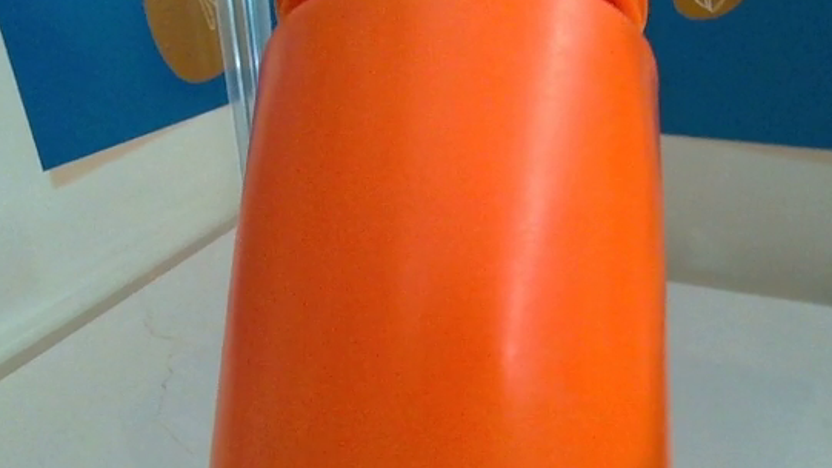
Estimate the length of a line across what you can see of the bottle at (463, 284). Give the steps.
True size ~ 4.8 cm
Opposite edges: (231, 284), (663, 284)
Size in the image = 663 - 231 = 432 px
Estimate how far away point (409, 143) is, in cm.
5.6
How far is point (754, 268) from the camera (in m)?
0.597
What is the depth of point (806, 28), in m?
0.502
